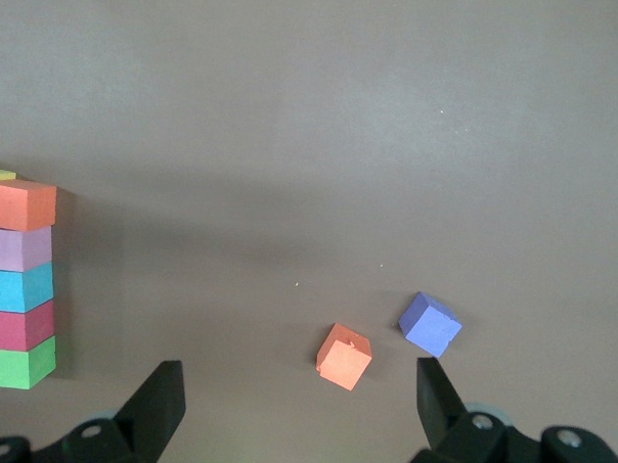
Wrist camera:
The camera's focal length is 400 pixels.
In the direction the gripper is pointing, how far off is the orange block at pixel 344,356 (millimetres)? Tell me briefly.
I'd say 380 millimetres.
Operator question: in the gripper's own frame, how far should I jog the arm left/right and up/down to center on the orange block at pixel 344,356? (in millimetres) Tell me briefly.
Move 38 millimetres to the right and 180 millimetres down.
